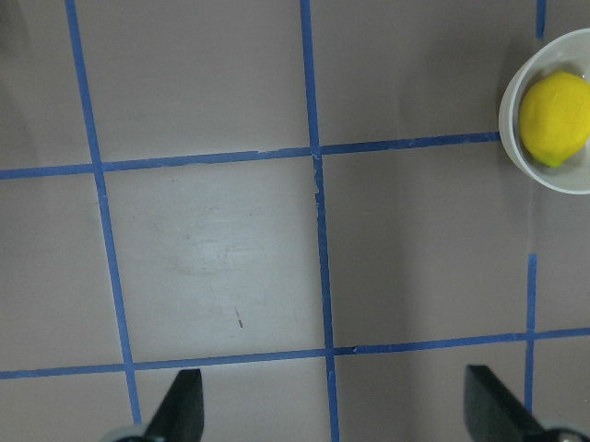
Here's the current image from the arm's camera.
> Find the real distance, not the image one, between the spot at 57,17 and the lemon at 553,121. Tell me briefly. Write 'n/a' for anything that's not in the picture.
Around 50.1 cm, point to point.
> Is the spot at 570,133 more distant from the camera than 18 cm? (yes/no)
Yes
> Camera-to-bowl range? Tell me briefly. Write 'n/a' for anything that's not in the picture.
Somewhere near 39.6 cm.
